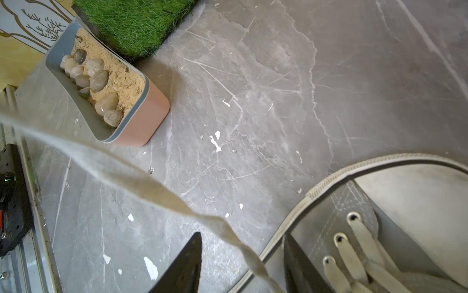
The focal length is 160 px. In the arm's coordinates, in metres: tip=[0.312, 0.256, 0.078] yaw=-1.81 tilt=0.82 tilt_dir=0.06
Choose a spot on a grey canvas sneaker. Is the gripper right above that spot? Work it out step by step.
Grey canvas sneaker: pixel (377, 226)
Where the gripper would land: (262, 226)
Error right in the picture ≈ 0.079 m
Error up in the picture ≈ 0.008 m
Picture right, in the arm's axes = (cos(yaw), sin(yaw)) = (cos(-1.81), sin(-1.81)) = (-0.237, -0.972)
Picture up, in the arm's axes = (-sin(yaw), cos(yaw)) = (0.972, -0.237)
Move = error right × picture right + error up × picture up = 0.079 × (-0.237, -0.972) + 0.008 × (0.972, -0.237) = (-0.011, -0.079) m
New position = tip + move = (0.312, 0.256) + (-0.011, -0.079) = (0.301, 0.177) m
Distance to move = √((-0.011)² + (-0.079)²) = 0.080 m
Lined up (within 0.02 m)? 0.080 ≥ 0.02, so no
